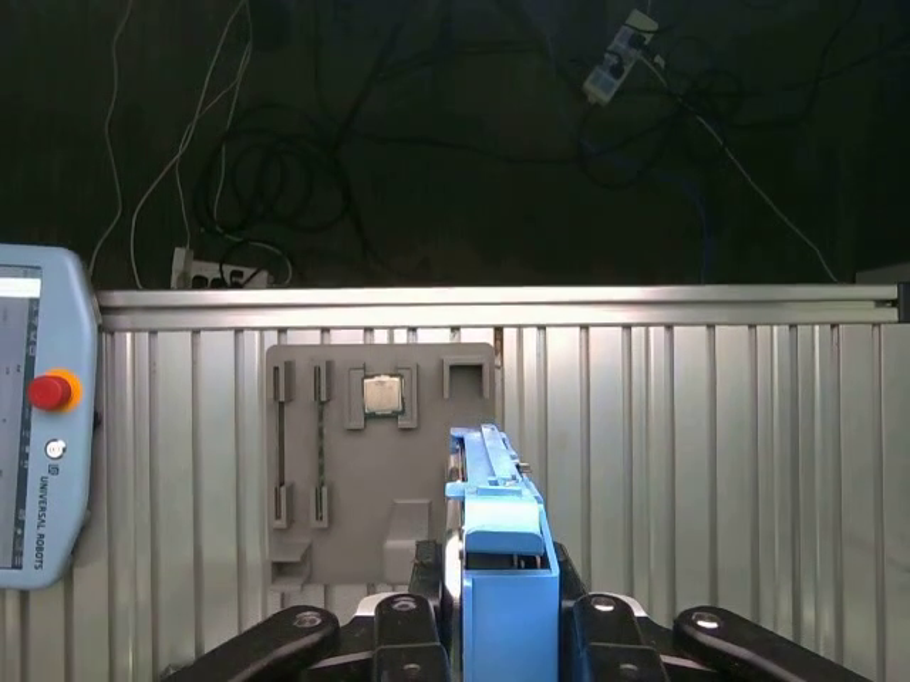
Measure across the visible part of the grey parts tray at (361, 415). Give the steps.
Physical size ≈ 21.5 cm
Edge pixels: (381, 346), (383, 582)
Apparent size = sqrt((383 - 381)^2 + (582 - 346)^2) = 236 px
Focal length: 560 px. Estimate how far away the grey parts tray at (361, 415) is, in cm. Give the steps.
Distance from the camera = focal length * physical size / apparent size = 560 * 21.5 / 236 = 51.0 cm
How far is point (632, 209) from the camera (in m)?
1.37
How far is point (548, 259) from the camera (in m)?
1.36
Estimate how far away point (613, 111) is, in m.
1.36
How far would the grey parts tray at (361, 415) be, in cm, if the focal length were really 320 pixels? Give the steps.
Distance from the camera = focal length * physical size / apparent size = 320 * 21.5 / 236 = 29.2 cm
